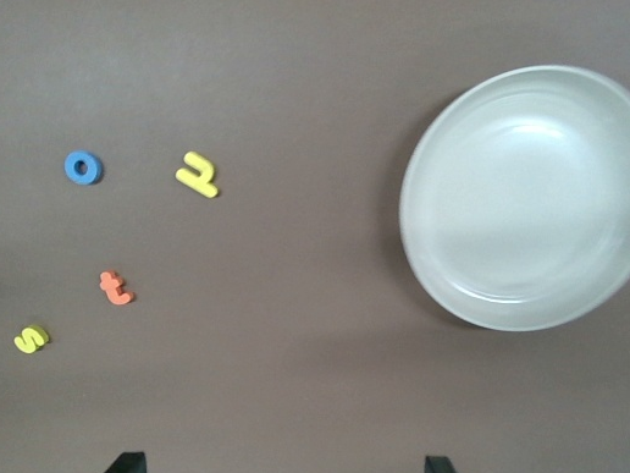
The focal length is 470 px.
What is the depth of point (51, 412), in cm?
43.5
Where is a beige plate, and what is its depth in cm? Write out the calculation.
Pixel: (534, 197)
Opposite edges: (532, 66), (532, 330)
Apparent size = 330 - 66 = 264 px
Physical size ≈ 20.0 cm
Depth = focal length × physical size / apparent size = 470 × 20.0 / 264 = 35.6 cm
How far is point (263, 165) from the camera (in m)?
0.371
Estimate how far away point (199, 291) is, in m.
0.401
